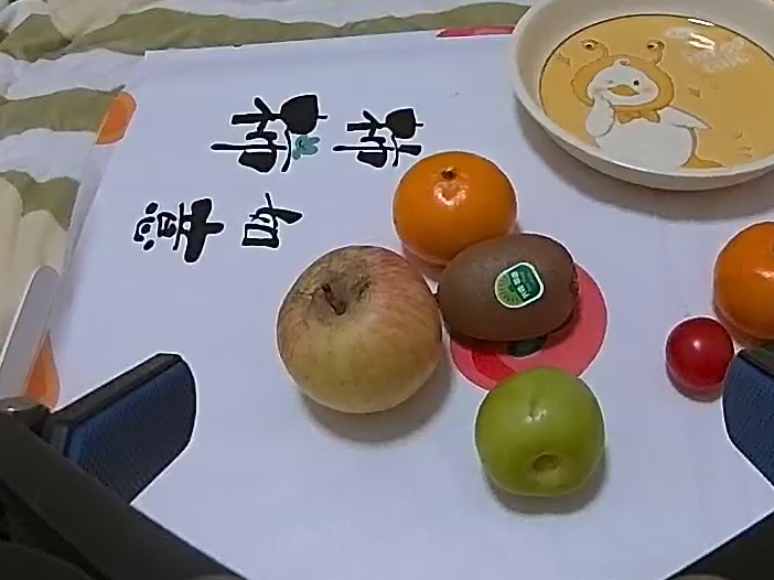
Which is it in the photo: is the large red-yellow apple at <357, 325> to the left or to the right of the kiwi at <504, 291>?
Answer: left
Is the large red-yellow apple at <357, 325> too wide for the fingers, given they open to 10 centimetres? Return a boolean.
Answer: False
